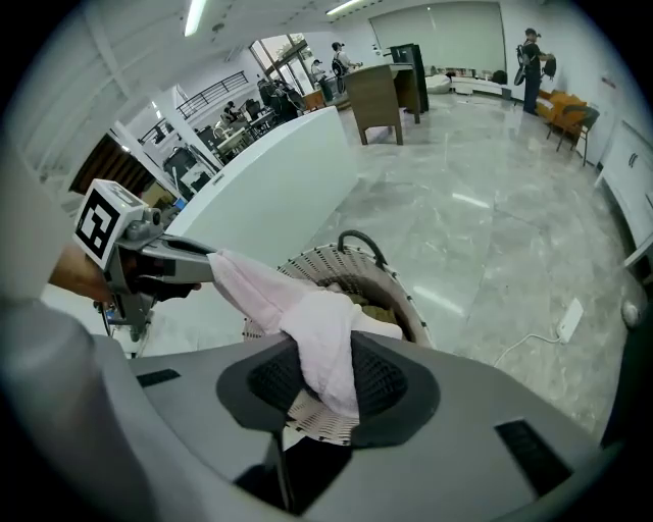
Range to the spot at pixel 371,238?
Its depth is about 31.8 inches.
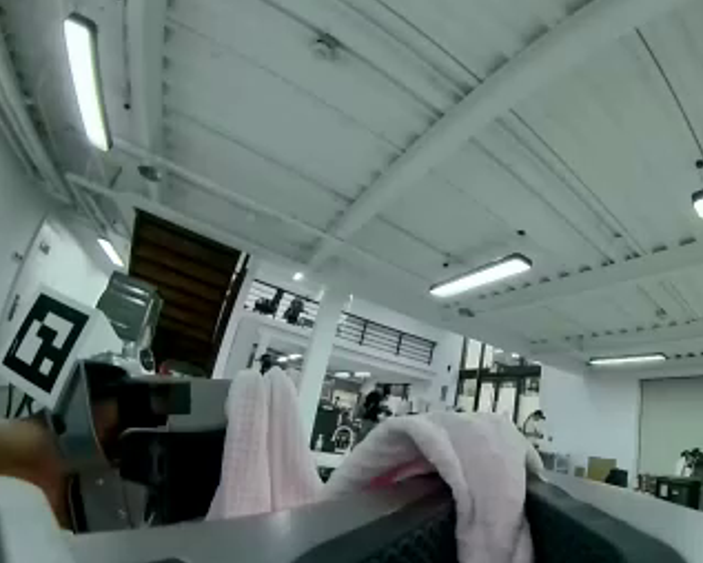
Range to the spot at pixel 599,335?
Its depth is about 149.4 inches.
